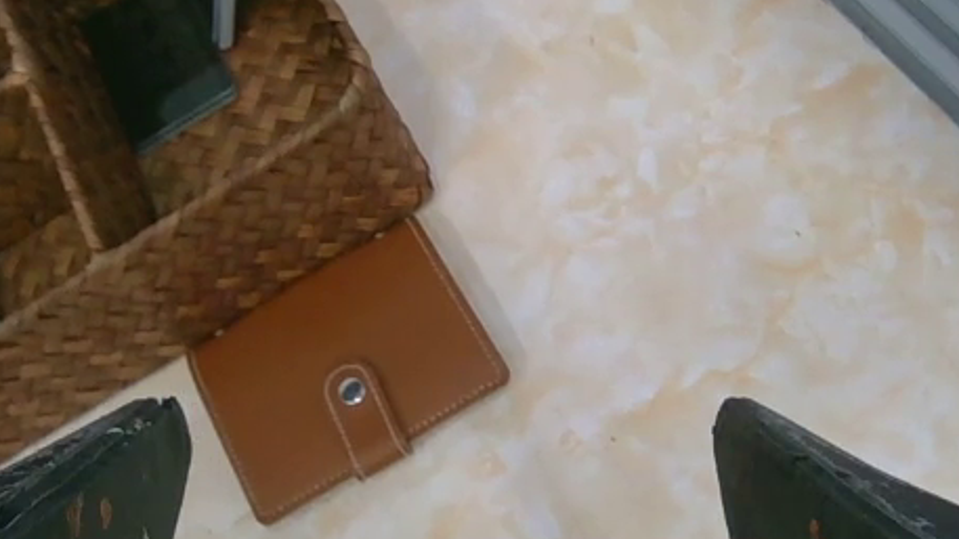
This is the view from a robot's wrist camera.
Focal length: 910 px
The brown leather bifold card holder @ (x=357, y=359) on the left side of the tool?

yes

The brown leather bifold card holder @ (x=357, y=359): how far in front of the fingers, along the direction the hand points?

11.6cm

